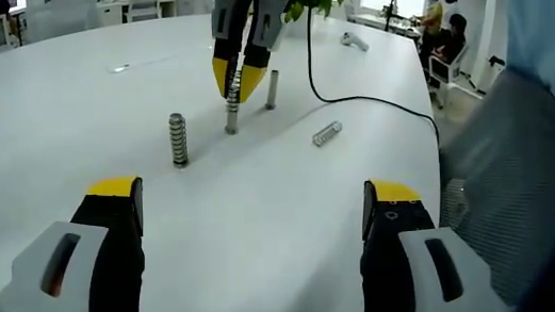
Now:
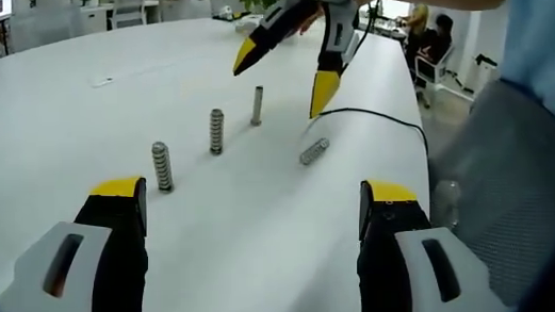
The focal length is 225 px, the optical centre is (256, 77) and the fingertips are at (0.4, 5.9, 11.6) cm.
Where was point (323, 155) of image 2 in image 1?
[336, 138]
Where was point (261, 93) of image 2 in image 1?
[277, 76]
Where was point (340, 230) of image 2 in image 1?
[348, 217]
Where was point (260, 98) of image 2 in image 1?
[275, 82]
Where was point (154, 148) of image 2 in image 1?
[172, 119]
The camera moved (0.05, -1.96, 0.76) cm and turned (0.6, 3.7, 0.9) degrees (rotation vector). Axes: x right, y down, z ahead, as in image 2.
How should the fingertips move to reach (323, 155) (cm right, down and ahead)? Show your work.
In image 1: (336, 138)
Lens distortion: too large to triangulate
Estimated depth ~ 26.9 cm
Right of the camera ~ 8.8 cm
Down from the camera ~ 10.2 cm
Offset = (right, down, depth) - fingertips = (8.8, 10.2, 26.9) - (0.4, 5.9, 11.6) = (8.4, 4.3, 15.3) cm
Between the fingers? no
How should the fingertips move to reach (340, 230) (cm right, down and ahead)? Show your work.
In image 1: (348, 217)
Lens distortion: too large to triangulate
Estimated depth ~ 16.3 cm
Right of the camera ~ 7.8 cm
Down from the camera ~ 14.3 cm
Offset = (right, down, depth) - fingertips = (7.8, 14.3, 16.3) - (0.4, 5.9, 11.6) = (7.4, 8.4, 4.7) cm
Between the fingers? no
